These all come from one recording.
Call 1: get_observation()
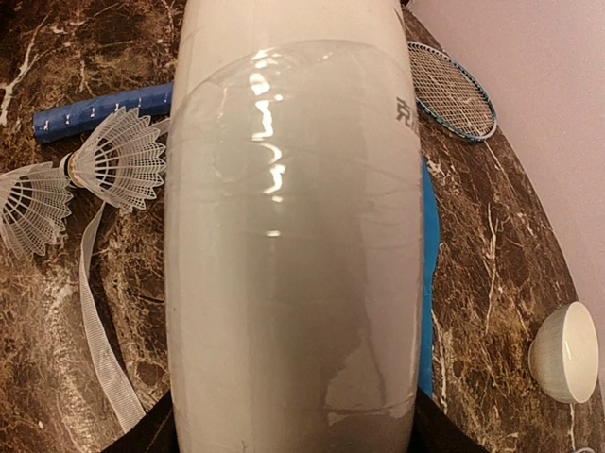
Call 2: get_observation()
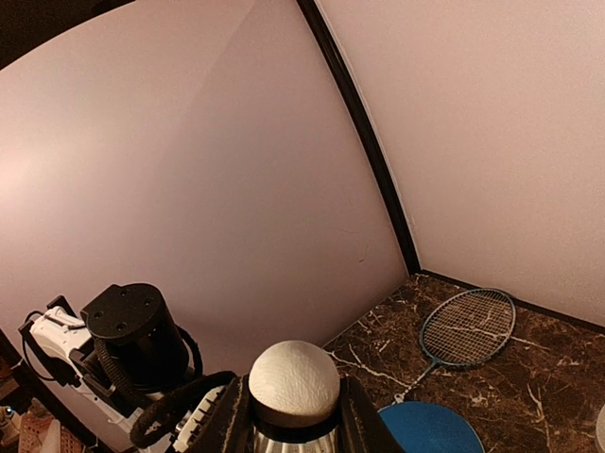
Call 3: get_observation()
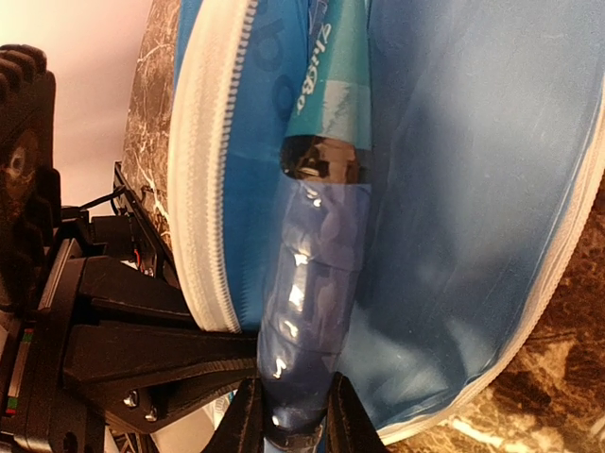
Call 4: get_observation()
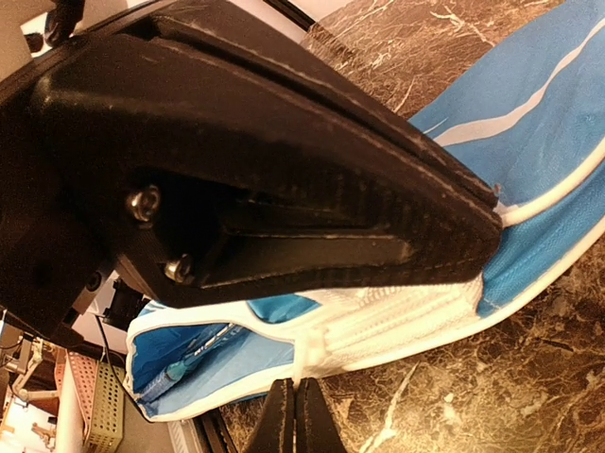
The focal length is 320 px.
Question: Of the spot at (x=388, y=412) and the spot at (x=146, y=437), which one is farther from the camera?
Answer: spot at (x=146, y=437)

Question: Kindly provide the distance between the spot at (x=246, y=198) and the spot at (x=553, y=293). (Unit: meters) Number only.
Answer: 0.155

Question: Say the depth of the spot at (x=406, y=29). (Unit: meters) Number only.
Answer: 0.343

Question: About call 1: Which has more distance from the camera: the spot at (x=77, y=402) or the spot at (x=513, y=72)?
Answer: spot at (x=513, y=72)

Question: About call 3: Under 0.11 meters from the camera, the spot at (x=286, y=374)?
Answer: yes

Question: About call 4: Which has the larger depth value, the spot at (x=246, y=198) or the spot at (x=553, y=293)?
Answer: spot at (x=553, y=293)

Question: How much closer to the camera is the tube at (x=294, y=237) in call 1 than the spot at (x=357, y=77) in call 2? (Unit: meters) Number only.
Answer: 0.684

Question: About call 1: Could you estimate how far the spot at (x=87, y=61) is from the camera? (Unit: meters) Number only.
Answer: 0.248

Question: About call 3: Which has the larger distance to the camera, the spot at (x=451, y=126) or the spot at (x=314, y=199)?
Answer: spot at (x=451, y=126)

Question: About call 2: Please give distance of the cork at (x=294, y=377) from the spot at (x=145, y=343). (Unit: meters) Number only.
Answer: 0.136

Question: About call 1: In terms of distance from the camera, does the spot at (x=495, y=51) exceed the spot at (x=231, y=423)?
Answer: yes

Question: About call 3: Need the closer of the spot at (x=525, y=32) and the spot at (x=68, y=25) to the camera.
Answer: spot at (x=525, y=32)

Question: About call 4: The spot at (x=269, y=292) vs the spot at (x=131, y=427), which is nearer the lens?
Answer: spot at (x=269, y=292)

